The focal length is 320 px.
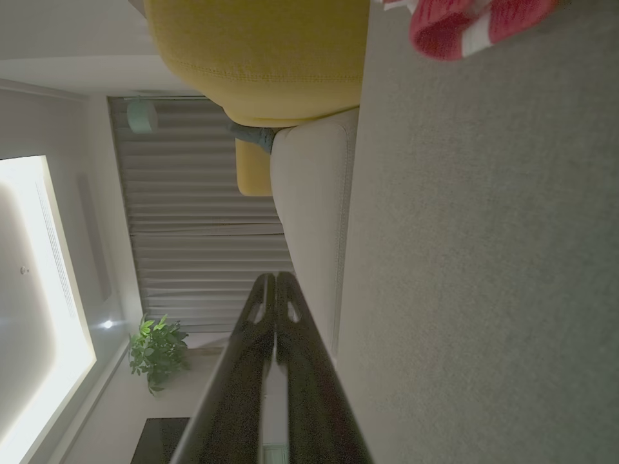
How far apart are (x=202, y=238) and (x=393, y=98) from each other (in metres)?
3.81

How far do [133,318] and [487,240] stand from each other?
431.6cm

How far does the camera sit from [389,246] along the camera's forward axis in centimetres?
27.8

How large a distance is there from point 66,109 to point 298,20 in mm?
3431

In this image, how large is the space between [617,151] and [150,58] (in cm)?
202.4

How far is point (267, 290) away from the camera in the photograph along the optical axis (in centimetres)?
9.1

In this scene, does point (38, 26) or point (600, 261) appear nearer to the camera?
point (600, 261)

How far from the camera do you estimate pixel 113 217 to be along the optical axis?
11.106 ft

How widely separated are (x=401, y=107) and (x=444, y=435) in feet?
0.78

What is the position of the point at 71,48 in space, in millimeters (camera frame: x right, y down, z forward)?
(-1214, -948, 1537)

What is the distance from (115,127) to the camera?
3.36 m

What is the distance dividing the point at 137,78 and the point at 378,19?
8.317ft

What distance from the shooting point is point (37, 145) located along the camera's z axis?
96.14 inches

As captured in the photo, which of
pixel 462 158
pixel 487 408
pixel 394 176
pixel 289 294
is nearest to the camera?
pixel 289 294

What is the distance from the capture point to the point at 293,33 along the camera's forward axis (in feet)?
1.55

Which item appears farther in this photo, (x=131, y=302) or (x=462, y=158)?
(x=131, y=302)

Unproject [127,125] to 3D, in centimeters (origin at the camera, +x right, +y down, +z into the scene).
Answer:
(-200.5, -118.8, 338.7)

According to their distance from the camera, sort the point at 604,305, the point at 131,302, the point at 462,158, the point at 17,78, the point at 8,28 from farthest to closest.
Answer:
the point at 131,302
the point at 17,78
the point at 8,28
the point at 462,158
the point at 604,305

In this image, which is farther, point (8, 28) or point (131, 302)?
point (131, 302)

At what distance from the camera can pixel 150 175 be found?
3.55 metres

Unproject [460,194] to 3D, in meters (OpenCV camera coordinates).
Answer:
(0.084, -0.020, 0.190)

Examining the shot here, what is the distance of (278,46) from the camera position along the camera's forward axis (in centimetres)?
47.7

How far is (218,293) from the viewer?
4023 millimetres
